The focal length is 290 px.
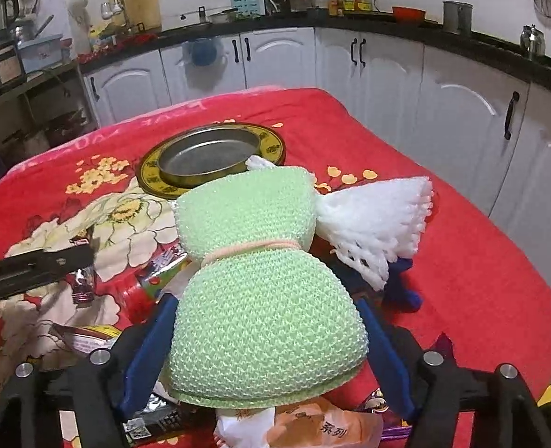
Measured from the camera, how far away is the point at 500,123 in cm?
53.5

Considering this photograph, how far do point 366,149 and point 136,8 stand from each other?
190.5 centimetres

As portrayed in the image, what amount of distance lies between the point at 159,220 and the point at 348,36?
123.6 cm

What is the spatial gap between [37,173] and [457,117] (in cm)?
105.6

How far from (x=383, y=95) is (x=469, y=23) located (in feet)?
1.78

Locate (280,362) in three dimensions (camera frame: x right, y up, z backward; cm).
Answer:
(0.2, -4.6, -8.8)

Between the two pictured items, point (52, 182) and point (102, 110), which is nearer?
point (52, 182)

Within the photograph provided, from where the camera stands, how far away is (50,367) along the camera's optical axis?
0.507 feet

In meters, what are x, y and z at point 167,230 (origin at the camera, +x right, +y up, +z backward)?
(-0.104, -0.006, -0.263)

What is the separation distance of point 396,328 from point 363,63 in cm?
125.3

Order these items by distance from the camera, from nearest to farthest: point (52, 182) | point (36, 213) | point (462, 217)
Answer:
point (462, 217) < point (36, 213) < point (52, 182)

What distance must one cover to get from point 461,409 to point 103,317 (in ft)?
0.78

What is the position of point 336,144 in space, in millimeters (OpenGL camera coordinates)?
(82, 106, -371)

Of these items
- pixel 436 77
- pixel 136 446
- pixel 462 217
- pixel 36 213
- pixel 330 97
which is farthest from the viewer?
pixel 436 77

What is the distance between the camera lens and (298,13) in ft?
5.00

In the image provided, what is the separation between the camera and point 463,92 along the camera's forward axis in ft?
2.05

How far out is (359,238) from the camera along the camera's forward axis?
5.05 inches

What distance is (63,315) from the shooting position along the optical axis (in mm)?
195

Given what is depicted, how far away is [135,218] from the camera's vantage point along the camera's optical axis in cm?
27.6

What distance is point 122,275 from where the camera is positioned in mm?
228

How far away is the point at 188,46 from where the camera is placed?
1186 millimetres

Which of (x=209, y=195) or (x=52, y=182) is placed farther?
(x=52, y=182)

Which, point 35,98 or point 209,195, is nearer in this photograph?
point 209,195
